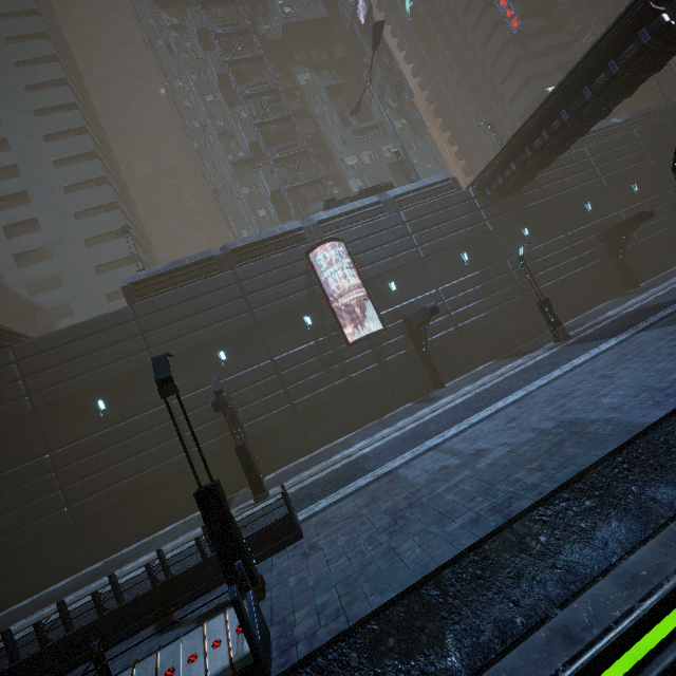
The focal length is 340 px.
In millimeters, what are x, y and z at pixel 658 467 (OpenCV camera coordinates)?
(5909, 2385, 6230)

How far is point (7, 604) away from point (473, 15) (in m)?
74.8

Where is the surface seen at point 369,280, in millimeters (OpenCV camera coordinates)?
(2058, -3803, 22328)

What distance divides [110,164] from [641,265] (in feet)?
184

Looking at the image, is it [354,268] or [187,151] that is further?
[187,151]

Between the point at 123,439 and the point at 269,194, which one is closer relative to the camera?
the point at 123,439

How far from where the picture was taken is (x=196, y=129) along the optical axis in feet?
133

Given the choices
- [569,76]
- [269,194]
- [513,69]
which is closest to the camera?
[569,76]

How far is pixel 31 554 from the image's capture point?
16359 millimetres

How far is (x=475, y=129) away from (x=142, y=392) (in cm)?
6074

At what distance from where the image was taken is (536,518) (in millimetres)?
5863

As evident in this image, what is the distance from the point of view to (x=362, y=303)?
72.0 feet

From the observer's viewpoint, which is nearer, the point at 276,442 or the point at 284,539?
the point at 284,539

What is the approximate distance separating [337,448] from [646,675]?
47.7 ft

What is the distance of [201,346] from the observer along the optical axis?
19.6 m

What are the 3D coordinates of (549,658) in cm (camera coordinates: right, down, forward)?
(236, 358, 377)

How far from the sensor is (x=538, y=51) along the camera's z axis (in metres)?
45.7

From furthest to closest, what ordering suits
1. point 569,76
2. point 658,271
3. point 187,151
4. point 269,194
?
1. point 187,151
2. point 269,194
3. point 658,271
4. point 569,76

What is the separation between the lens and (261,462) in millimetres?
19031

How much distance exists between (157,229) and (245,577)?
73.7m

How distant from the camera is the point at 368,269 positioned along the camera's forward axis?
2222 cm

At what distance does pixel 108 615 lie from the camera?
307 inches

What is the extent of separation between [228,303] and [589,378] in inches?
696
